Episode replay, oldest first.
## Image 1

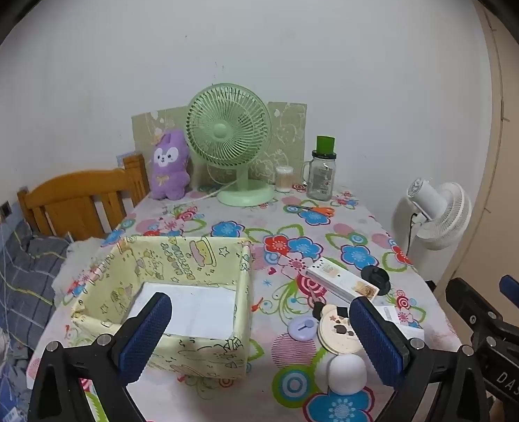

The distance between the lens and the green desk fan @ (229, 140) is 475 mm.
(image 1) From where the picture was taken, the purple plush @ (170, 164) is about 615 mm away.
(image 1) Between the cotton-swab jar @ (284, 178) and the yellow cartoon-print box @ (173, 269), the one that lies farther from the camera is the cotton-swab jar.
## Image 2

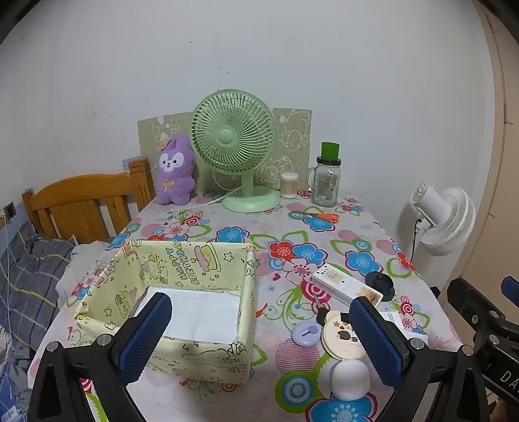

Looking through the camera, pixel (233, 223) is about 544 mm away.
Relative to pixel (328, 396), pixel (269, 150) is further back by 336 mm.
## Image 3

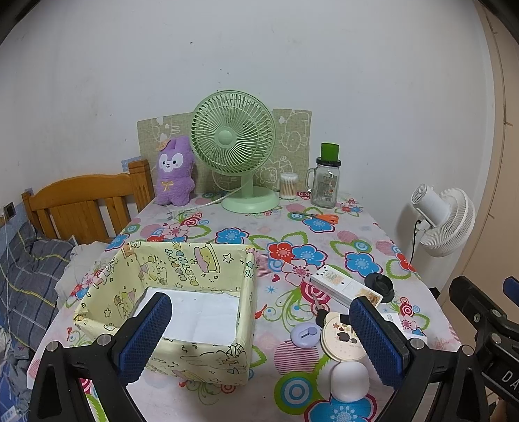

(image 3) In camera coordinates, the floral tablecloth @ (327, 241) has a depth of 466 mm.
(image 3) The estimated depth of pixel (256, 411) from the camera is 155 mm.
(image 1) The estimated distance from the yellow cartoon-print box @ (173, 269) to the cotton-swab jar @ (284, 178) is 466 mm.
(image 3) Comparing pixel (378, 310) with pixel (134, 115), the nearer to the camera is pixel (378, 310).
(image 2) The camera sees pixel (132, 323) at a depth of 72 mm.
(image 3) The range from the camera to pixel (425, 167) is 709 mm.
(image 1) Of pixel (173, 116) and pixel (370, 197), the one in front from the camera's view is pixel (173, 116).
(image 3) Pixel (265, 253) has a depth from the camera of 426 mm.
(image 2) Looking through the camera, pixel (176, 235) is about 492 mm away.
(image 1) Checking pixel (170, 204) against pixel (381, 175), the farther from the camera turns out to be pixel (381, 175).
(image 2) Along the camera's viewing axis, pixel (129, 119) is 632 mm out.
